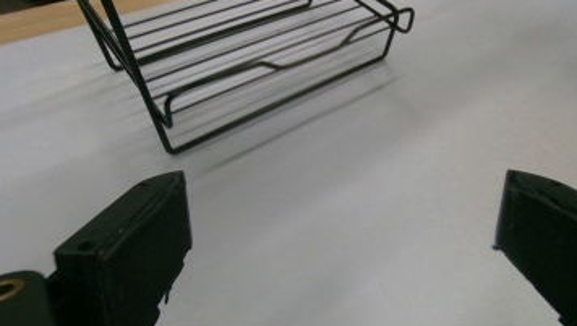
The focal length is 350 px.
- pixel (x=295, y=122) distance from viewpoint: 25.3 centimetres.
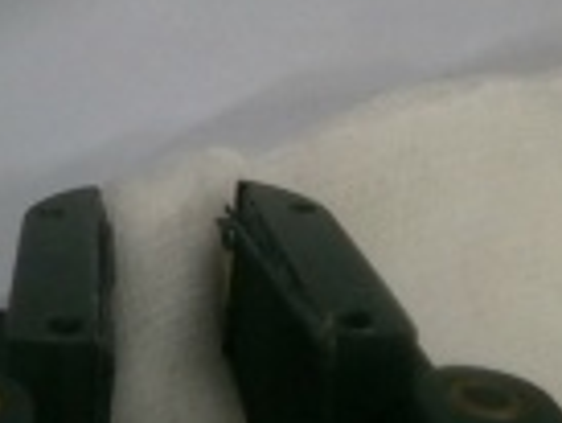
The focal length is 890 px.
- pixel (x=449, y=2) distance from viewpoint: 16.3 centimetres.
